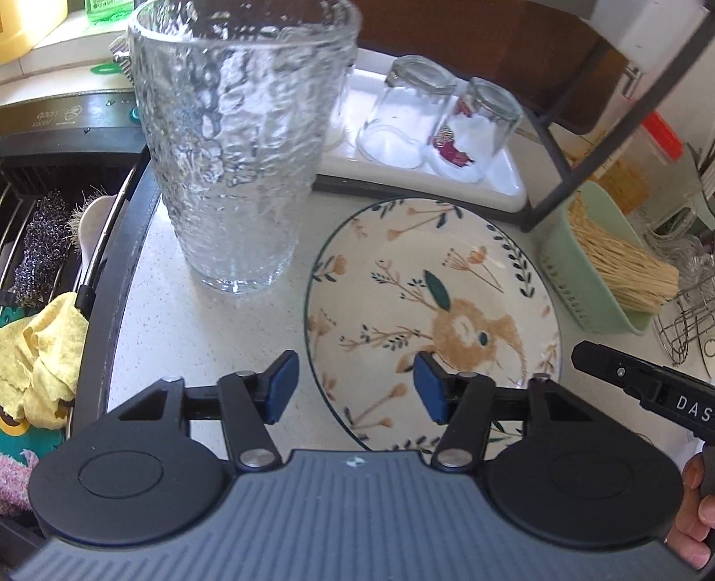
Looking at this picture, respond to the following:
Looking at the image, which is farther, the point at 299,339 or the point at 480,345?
the point at 480,345

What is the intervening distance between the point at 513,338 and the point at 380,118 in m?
0.203

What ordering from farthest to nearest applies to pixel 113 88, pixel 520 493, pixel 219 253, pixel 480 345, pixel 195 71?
1. pixel 113 88
2. pixel 480 345
3. pixel 219 253
4. pixel 195 71
5. pixel 520 493

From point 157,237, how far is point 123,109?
0.168 meters

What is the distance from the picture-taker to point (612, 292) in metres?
0.230

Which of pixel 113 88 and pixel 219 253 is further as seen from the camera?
pixel 113 88

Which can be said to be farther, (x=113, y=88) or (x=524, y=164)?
(x=524, y=164)

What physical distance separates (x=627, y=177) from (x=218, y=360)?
0.472 meters

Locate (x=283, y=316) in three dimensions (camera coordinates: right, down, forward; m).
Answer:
(-0.044, 0.021, 0.196)

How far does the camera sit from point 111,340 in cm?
15.9

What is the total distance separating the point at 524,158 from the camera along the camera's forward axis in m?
0.356

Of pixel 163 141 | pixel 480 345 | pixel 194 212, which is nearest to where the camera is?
pixel 163 141

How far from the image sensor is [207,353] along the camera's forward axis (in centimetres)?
17.4

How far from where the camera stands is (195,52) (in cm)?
6.6

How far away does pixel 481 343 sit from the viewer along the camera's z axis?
217mm

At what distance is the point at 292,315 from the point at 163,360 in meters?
0.083

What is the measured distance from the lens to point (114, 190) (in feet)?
0.754

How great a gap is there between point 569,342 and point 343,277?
211mm

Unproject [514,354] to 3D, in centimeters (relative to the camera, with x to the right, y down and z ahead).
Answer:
(11.4, 5.4, 22.0)

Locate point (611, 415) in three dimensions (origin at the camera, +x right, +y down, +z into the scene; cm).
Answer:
(24.5, 13.0, 23.3)

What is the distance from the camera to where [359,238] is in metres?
0.211

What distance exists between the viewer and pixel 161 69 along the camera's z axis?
6.9cm
